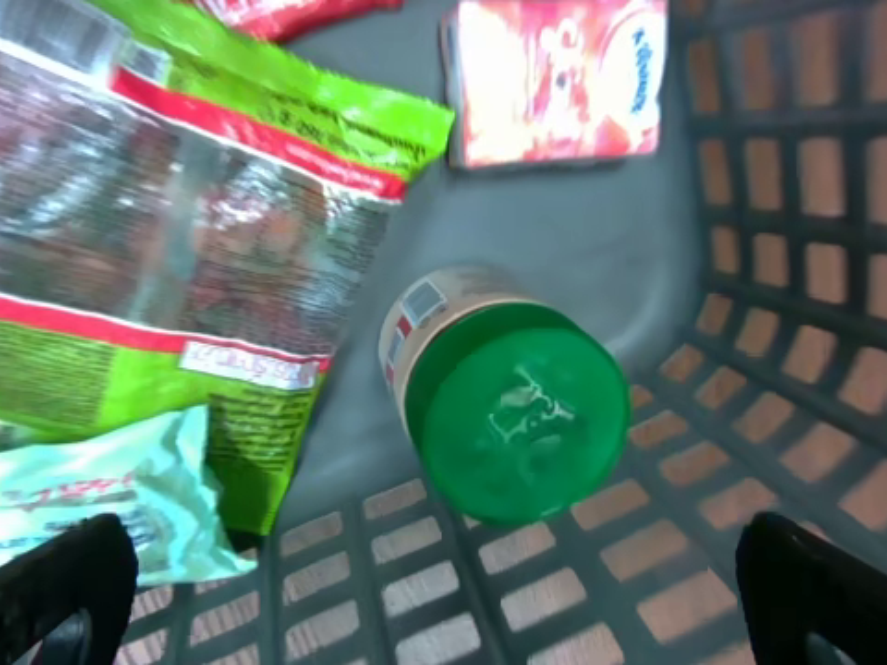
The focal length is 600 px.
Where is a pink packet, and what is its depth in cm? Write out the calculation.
Location: (557, 84)
Endpoints: (446, 84), (660, 84)
Size in pixels = 660 - 446 = 214 px
Actual size: about 7.8 cm
Depth = focal length * actual size / size in pixels = 600 * 7.8 / 214 = 21.9 cm
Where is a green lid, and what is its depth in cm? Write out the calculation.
Location: (514, 416)
Endpoints: (421, 460), (614, 364)
Size in pixels = sqrt((614 - 421)^2 + (460 - 364)^2) = 216 px
Actual size: about 6.3 cm
Depth = focal length * actual size / size in pixels = 600 * 6.3 / 216 = 17.5 cm
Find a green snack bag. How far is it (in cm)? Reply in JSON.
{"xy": [165, 241], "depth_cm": 17.8}
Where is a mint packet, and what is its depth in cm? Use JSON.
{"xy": [15, 508], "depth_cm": 20.1}
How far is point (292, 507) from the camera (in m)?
0.254
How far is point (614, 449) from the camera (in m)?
0.184
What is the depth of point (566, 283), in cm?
25.8
